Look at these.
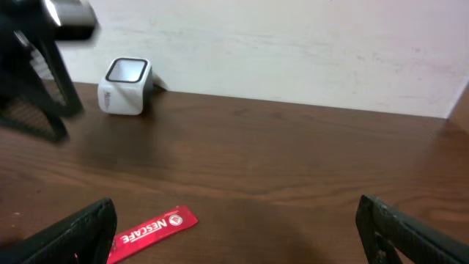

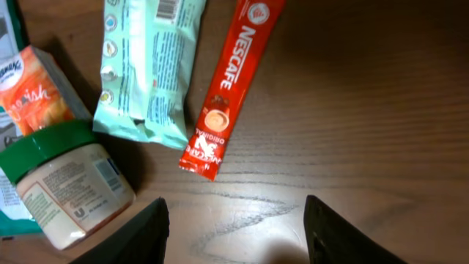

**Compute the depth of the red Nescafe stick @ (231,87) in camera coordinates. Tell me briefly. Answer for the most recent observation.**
180 millimetres, roughly.

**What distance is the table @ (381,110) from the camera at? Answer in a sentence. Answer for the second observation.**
The camera is 171 millimetres from the table @ (381,110).

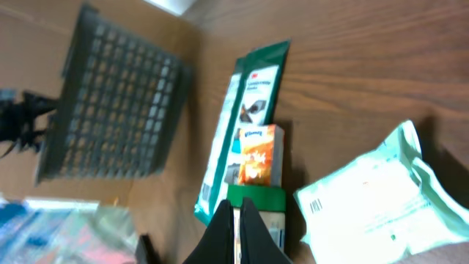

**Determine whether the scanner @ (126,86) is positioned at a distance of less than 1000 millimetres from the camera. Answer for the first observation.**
yes

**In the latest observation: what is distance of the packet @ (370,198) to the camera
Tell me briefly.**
175 millimetres, roughly.

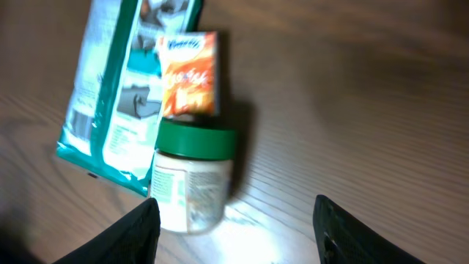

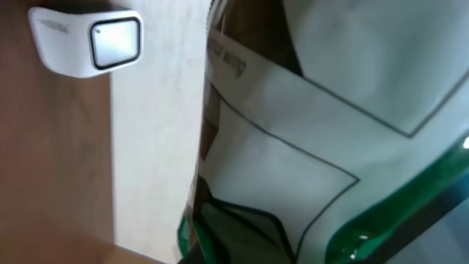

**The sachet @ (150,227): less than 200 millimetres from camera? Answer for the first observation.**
no

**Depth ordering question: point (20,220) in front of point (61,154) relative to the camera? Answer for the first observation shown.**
yes

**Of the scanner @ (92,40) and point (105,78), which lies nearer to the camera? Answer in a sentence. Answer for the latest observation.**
The scanner @ (92,40) is closest.

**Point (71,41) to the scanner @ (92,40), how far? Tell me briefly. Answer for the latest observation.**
Roughly 25 millimetres.

